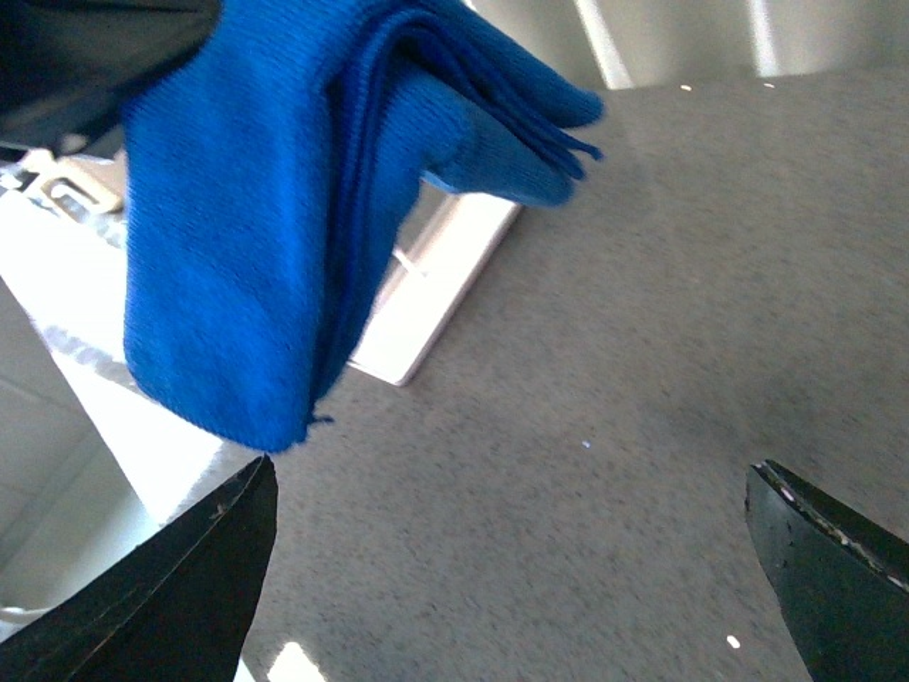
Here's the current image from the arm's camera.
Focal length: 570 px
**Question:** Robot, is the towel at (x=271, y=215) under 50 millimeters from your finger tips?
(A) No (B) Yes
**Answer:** A

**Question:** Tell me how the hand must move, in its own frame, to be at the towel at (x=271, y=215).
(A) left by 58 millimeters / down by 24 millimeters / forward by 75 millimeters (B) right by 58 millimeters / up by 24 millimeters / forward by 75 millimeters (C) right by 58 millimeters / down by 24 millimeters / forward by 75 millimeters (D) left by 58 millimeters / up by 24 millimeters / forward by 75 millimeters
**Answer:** D

